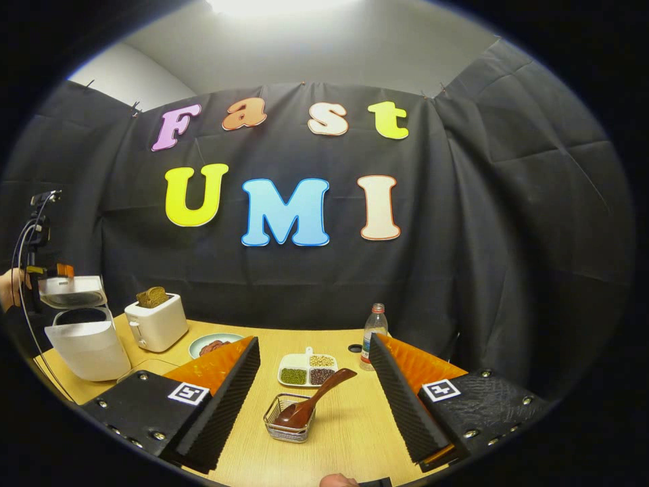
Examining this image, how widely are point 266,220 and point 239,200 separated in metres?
0.163

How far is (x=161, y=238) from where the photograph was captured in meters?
0.817

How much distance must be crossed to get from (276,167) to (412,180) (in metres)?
0.619

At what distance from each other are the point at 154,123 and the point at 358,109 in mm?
1263

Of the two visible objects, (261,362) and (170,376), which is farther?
(261,362)

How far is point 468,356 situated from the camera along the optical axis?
58.2cm

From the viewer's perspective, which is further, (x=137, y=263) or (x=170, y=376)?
(x=137, y=263)

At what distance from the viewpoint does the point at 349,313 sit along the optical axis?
86.7cm

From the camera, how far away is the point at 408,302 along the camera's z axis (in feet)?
2.814

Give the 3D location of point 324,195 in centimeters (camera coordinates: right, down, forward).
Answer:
(0.3, -22.8, 89.6)

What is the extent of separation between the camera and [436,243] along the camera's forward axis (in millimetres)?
826

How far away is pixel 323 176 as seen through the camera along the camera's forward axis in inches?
35.50

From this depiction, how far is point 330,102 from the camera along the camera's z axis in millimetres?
934

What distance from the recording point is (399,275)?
878 mm

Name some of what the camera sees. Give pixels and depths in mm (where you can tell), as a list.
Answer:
- white toaster [155, 325]: 443 mm
- wire chopstick holder [287, 423]
- bottle [373, 329]
- wooden table [345, 433]
- plate [199, 343]: 537 mm
- wooden spoon [307, 406]: 255 mm

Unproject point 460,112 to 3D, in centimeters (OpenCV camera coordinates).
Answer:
(67.3, -72.0, 70.3)

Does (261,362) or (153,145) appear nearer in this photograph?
(261,362)

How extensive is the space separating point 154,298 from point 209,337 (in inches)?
9.24
